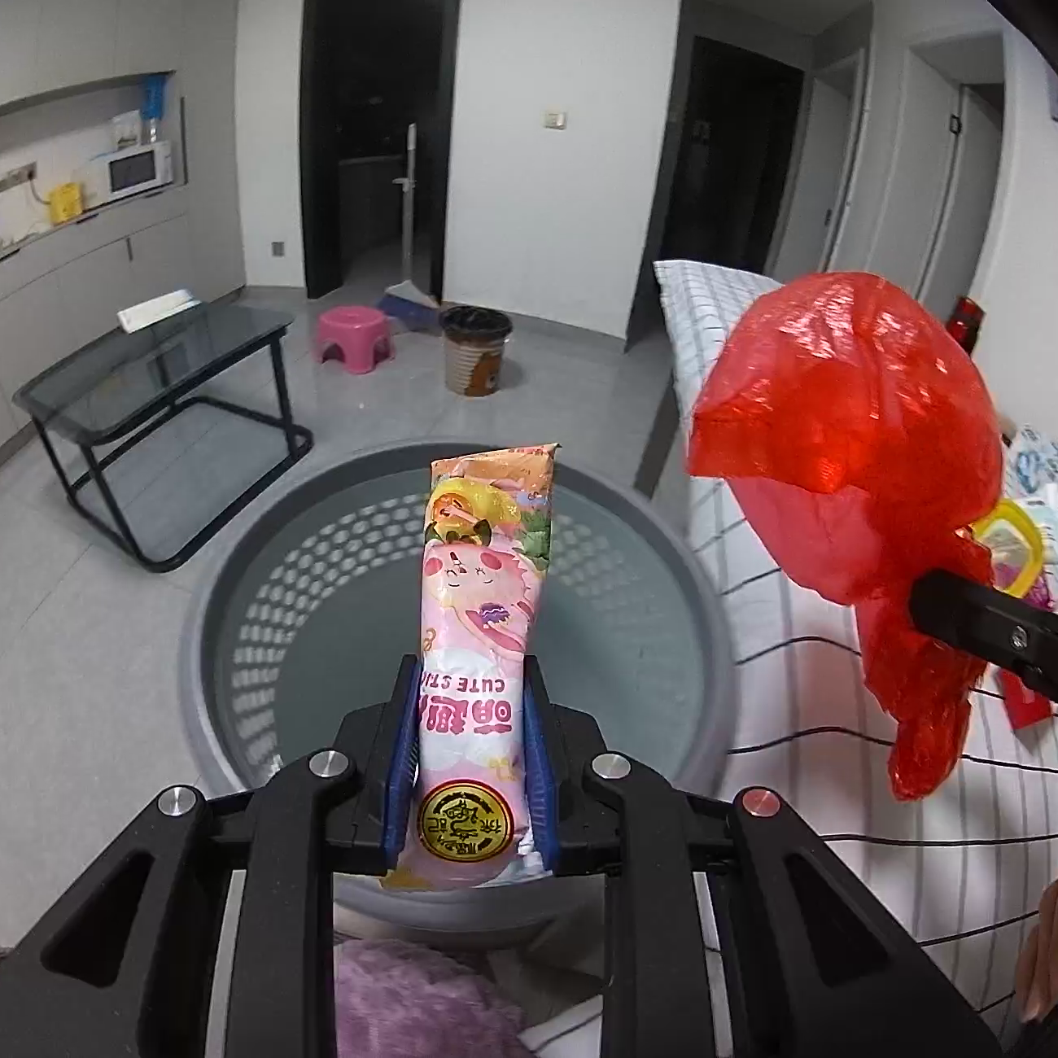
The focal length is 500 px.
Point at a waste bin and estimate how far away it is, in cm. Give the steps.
Position in the image: (475, 351)
Edge pixels: (443, 351), (504, 351)
Apparent span = 504 − 443 = 61 px
Physical span ≈ 20.7 cm
Depth = focal length × physical span / apparent span = 500 × 20.7 / 61 = 169.7 cm
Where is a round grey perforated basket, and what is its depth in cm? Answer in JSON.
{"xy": [274, 603], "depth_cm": 27.3}
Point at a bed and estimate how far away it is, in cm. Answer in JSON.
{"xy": [696, 307], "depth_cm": 53.4}
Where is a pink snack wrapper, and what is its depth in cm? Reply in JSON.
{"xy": [482, 619], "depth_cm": 11.6}
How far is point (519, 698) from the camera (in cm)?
10.5
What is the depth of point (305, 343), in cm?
202.0
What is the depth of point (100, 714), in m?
0.819
